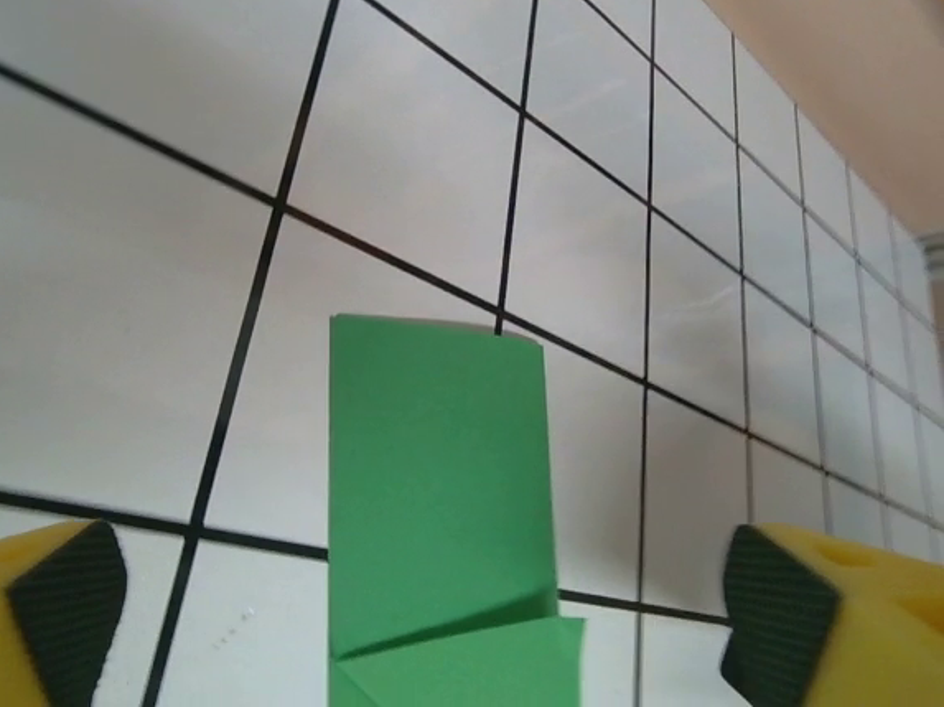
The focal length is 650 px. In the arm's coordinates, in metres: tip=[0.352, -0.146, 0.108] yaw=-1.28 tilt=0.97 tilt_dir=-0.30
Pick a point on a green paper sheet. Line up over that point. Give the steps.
Green paper sheet: at (443, 607)
Spot straight below the gripper: (176, 533)
Gap right in the image ~ 0.091 m
Gap up in the image ~ -0.025 m
Image right, in the arm's axes = (cos(yaw), sin(yaw)) = (cos(-1.28), sin(-1.28)) = (0.287, -0.958)
Image up, in the arm's axes = (-sin(yaw), cos(yaw)) = (0.958, 0.287)
Move = gap right * image right + gap up * image up = 0.091 * (0.287, -0.958) + (-0.025) * (0.958, 0.287) = (0.002, -0.094) m
New position = tip + move = (0.352, -0.146) + (0.002, -0.094) = (0.354, -0.240) m
Distance to move = sqrt(0.002**2 + (-0.094)**2) = 0.094 m
Already lined up (within 0.02 m)? 0.094 >= 0.02, so no
